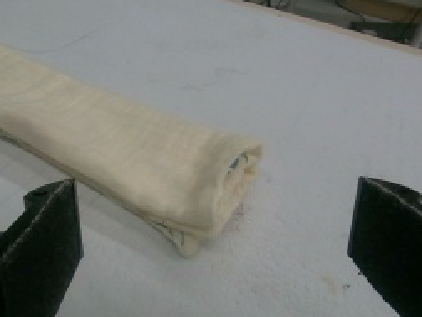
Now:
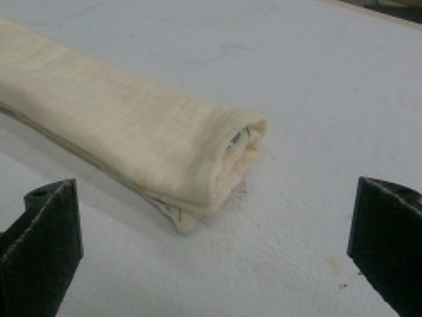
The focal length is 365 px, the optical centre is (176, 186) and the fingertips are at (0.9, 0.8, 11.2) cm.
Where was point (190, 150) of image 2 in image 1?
[191, 175]
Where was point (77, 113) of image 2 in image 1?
[82, 142]
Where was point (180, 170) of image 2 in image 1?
[182, 195]
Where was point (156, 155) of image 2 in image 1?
[159, 181]
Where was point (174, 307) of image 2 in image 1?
out of view
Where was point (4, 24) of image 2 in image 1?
[5, 54]
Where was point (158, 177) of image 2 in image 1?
[162, 203]
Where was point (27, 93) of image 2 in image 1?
[32, 123]
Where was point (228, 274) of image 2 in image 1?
[229, 295]
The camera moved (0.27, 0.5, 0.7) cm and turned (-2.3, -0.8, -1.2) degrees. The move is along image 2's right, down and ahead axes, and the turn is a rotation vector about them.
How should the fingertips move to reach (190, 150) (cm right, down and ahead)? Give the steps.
Same point in image 1: (191, 175)
Lens distortion: small
With the camera's turn undone = (191, 175) rotated by (2.3, 0.8, 1.2) degrees = (197, 161)
Disparity in y = 161 − 150 = 11 px
Pixels from centre = 161 − 186 = -25 px
Depth = (focal length × move down − pixels from centre × move ahead) ÷ disparity = (365 × 0.5 − (-25) × 0.7) ÷ 11 = (182.5 − (-17.5)) ÷ 11 = 200 ÷ 11 = 18.2 cm
Right of the camera = (x − centre x) × depth ÷ focal length = (190 − 176) × 18.2 ÷ 365 = 0.7 cm
Down from the camera = (y − centre y) × depth ÷ focal length = (150 − 186) × 18.2 ÷ 365 = -1.8 cm
Offset = (right, down, depth) − fingertips = (0.7, -1.8, 18.2) − (0.9, 0.8, 11.2) = (-0.2, -2.6, 7.0) cm
Between the fingers? no
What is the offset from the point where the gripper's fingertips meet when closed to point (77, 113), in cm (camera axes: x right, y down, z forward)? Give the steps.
Same point in image 1: (82, 142)
Lens distortion: small, but there's too little parallax to triangulate reliably
Estimated depth ≈ 18.9 cm
Right of the camera = (x − centre x) × depth ÷ focal length = (77 − 176) × 18.9 ÷ 365 = -5.1 cm
Down from the camera = (y − centre y) × depth ÷ focal length = (113 − 186) × 18.9 ÷ 365 = -3.8 cm
Offset = (right, down, depth) − fingertips = (-5.1, -3.8, 18.9) − (0.9, 0.8, 11.2) = (-6.0, -4.6, 7.7) cm
Between the fingers? no
